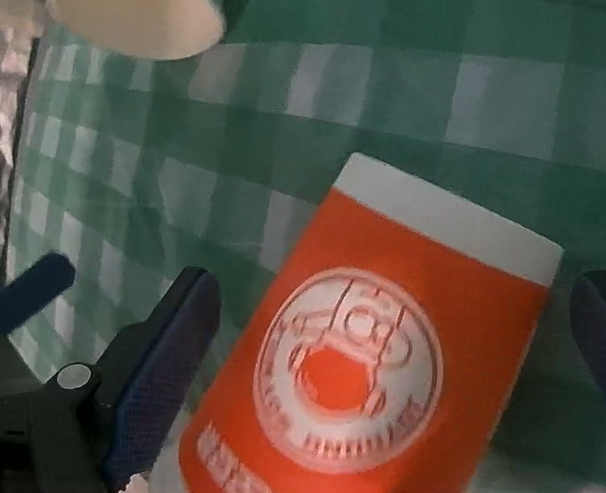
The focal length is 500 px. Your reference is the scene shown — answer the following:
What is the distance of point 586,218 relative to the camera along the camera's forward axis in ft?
0.401

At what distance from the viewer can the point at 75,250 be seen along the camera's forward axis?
1.029 feet

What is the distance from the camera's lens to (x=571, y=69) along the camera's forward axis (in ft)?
0.402

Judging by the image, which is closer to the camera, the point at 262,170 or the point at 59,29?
the point at 262,170

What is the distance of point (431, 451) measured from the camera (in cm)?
9.6

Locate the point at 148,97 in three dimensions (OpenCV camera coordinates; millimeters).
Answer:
(-87, -77, 259)

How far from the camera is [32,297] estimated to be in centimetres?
20.3

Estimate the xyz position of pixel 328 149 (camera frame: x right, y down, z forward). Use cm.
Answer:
(0.9, -3.5, 17.9)

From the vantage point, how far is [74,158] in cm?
32.0

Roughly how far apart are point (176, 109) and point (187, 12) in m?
0.049

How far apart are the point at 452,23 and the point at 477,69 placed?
0.065 feet

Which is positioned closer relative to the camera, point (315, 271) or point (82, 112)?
point (315, 271)

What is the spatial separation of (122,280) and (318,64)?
0.165 metres

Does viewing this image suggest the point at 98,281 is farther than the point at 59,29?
No

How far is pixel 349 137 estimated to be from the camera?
17.3 cm

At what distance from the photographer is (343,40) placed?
175 mm

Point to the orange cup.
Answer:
[364, 382]

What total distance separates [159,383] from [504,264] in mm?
72
